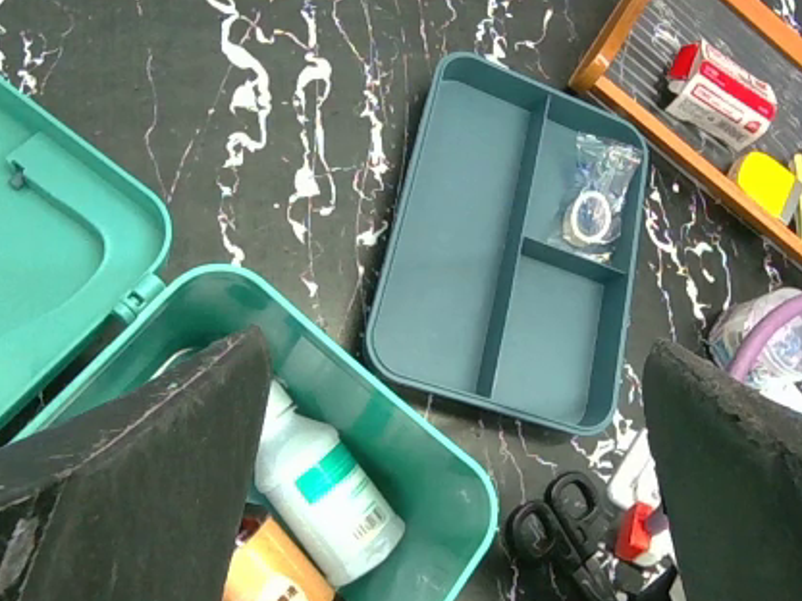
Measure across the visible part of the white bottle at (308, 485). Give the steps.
Physical span ≈ 4.2 cm
Edge pixels: (276, 510), (350, 454)
Span in pixels = √((350 − 276)² + (510 − 454)²) = 93 px
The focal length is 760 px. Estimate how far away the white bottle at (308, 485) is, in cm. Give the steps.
Distance from the camera = focal length × physical span ÷ span in pixels = 760 × 4.2 ÷ 93 = 34.3 cm
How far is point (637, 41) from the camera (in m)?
0.574
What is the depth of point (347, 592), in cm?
36.4
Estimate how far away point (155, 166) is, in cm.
40.9
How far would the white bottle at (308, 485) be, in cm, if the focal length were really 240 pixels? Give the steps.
Distance from the camera = focal length × physical span ÷ span in pixels = 240 × 4.2 ÷ 93 = 10.8 cm
